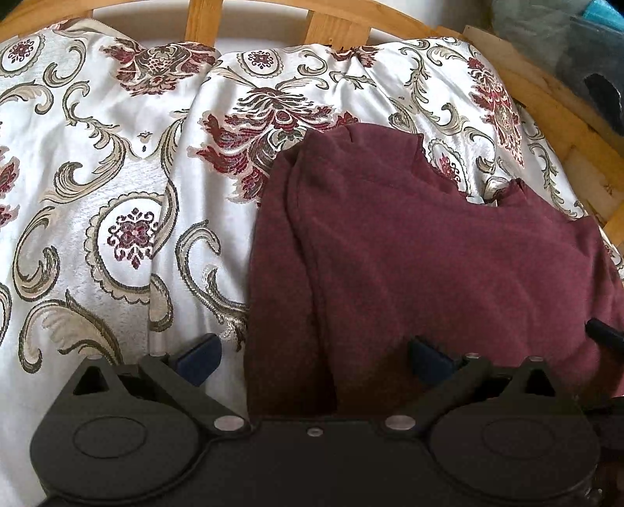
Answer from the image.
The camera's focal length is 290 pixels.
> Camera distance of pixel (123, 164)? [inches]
6.9 inches.
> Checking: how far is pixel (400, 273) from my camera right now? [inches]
7.0 inches.
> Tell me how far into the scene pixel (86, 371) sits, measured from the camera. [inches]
2.7 inches.
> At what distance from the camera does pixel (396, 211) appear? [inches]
8.1 inches.
